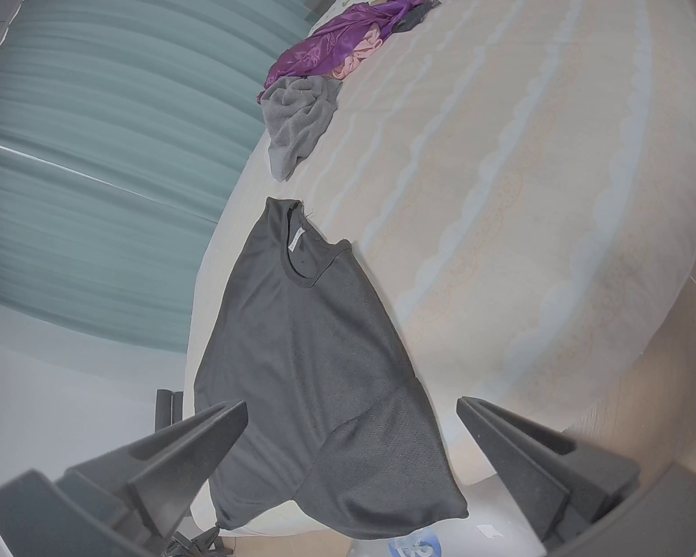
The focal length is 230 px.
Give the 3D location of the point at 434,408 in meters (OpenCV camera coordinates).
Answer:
(0.051, 0.076, 0.119)

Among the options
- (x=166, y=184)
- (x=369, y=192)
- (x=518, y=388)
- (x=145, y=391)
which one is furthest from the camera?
(x=145, y=391)

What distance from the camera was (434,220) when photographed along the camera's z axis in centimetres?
15.9

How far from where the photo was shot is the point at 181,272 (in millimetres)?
1677

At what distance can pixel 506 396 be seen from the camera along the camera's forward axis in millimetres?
96

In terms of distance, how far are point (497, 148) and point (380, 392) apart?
0.18m

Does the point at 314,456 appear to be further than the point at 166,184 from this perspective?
No

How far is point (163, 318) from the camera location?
1.84 m

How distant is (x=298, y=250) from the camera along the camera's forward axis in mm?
298

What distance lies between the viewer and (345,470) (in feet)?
0.45

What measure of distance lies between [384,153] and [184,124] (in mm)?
1590

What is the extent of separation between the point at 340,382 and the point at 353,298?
6.8 centimetres

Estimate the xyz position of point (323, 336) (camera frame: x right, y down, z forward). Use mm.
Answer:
(-22, 52, 201)

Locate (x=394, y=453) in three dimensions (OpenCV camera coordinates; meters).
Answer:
(0.030, 0.110, 0.122)

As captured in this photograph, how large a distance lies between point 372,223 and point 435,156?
0.261 feet

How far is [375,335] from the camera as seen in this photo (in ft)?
0.52

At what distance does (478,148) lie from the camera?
14.3 centimetres

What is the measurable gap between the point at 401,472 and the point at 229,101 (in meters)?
1.75

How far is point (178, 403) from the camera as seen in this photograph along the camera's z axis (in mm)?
1758

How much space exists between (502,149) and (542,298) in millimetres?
104

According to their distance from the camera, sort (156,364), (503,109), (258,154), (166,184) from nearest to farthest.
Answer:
(503,109) → (258,154) → (166,184) → (156,364)

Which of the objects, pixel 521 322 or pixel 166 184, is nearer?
pixel 521 322

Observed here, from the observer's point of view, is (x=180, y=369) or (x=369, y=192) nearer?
(x=369, y=192)
